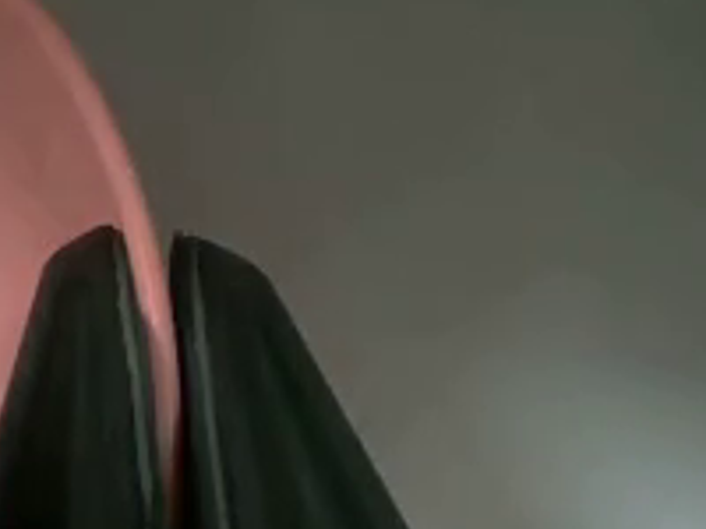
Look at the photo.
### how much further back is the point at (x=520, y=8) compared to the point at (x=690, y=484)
My estimate is 9.0 cm.

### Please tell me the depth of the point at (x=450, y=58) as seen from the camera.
32.9 cm, roughly.

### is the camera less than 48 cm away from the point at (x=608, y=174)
Yes.

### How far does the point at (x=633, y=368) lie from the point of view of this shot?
About 26.8 cm from the camera.

